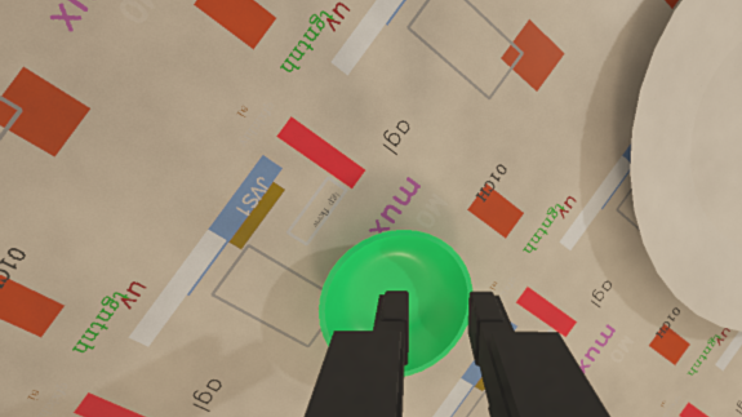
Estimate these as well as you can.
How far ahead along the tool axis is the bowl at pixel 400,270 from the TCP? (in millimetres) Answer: 57 millimetres
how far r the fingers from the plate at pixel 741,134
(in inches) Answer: 9 inches
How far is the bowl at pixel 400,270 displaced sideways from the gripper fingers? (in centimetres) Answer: Left 2 centimetres
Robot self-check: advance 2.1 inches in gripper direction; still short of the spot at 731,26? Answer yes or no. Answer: Yes
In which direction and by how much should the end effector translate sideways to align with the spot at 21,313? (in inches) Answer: Left 8 inches
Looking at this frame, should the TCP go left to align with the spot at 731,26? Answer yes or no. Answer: No
